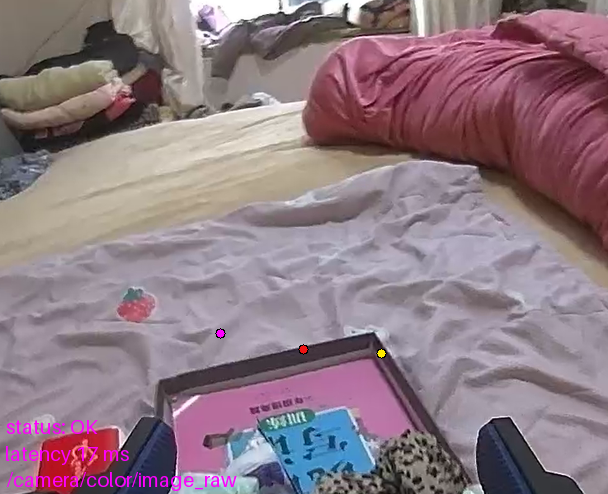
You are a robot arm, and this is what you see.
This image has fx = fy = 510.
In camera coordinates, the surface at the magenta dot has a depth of 0.579 m.
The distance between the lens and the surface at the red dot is 0.499 m.
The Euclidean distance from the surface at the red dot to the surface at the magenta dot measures 0.124 m.
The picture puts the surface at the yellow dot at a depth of 0.493 m.
